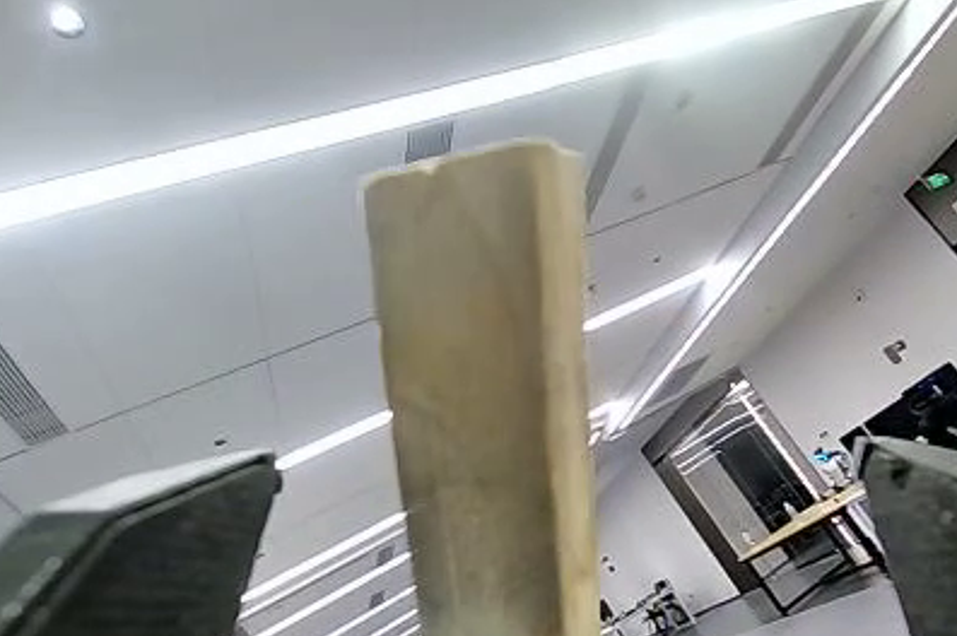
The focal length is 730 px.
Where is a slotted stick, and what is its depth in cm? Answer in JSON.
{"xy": [473, 234], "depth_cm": 8.4}
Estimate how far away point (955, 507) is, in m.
0.07
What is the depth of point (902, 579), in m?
0.09
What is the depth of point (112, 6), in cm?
162.8
